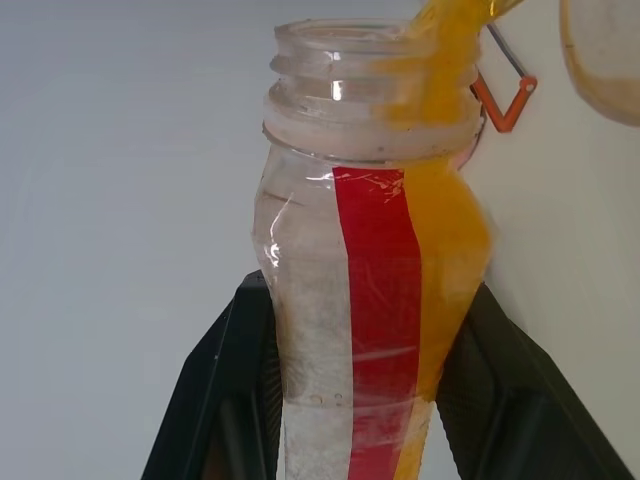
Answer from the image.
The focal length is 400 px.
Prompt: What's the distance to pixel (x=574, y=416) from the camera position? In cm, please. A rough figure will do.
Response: approx. 6 centimeters

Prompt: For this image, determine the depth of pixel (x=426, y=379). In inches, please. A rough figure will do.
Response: approx. 3 inches

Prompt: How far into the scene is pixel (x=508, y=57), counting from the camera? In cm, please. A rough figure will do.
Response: approx. 42 centimeters

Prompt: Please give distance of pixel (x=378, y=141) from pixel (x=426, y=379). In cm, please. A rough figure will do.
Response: approx. 5 centimeters

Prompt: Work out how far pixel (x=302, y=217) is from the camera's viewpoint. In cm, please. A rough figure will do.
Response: approx. 7 centimeters

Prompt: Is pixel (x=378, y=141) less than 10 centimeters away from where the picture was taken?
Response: yes

